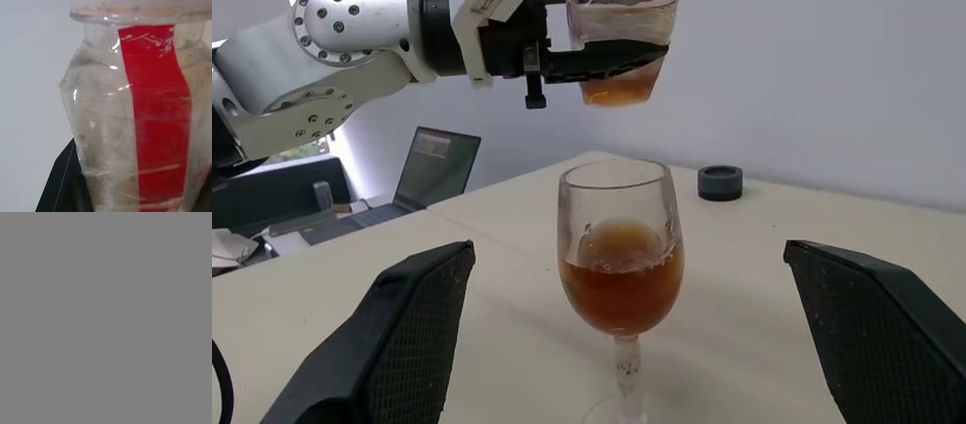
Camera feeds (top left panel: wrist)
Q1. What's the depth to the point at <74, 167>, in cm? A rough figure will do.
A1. approximately 7 centimeters

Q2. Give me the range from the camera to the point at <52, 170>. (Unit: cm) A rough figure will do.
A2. approximately 7 centimeters

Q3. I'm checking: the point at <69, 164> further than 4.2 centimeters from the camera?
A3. yep

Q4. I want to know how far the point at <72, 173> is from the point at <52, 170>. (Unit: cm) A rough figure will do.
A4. approximately 1 centimeter

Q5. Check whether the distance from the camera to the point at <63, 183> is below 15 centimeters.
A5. yep

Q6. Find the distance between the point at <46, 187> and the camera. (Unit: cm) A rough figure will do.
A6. approximately 6 centimeters

